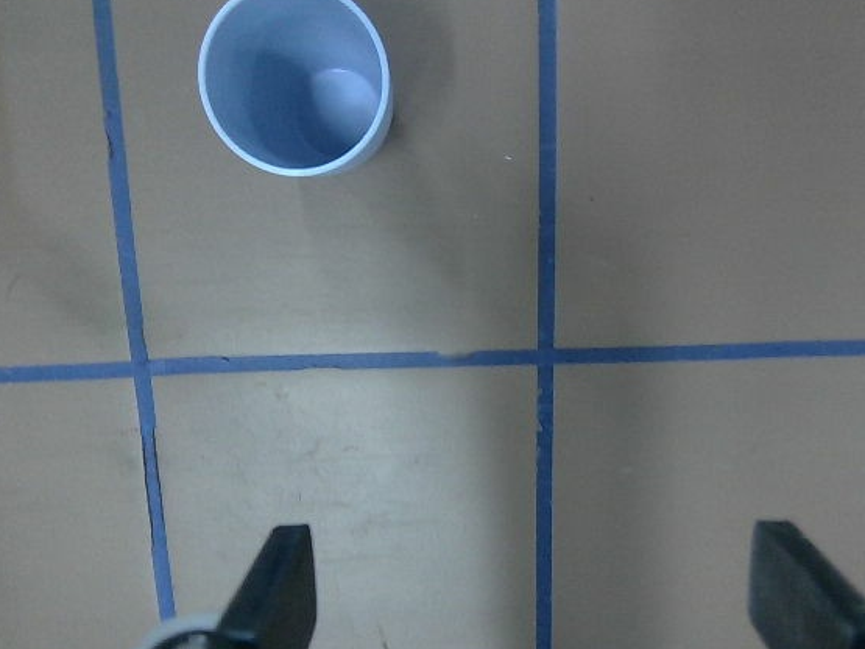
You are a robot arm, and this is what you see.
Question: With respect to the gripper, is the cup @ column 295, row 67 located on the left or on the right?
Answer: left

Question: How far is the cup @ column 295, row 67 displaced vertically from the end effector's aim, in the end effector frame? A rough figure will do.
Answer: 0.14 metres up

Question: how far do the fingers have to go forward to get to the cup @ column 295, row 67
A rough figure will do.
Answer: about 0.25 metres

